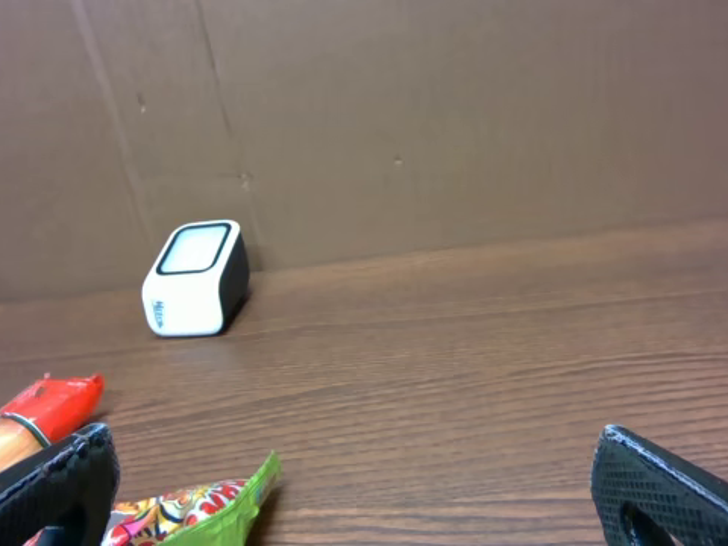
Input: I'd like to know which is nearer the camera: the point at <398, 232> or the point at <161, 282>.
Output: the point at <161, 282>
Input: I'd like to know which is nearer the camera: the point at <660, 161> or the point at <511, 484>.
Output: the point at <511, 484>
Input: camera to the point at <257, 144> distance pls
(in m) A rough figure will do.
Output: about 0.59 meters
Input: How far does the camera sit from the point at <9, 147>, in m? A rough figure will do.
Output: about 0.61 meters
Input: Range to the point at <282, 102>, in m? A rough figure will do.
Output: about 0.57 meters
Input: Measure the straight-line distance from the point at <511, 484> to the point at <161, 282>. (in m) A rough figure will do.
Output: about 0.39 meters
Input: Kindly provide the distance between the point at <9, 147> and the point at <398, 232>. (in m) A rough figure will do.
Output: about 0.50 meters
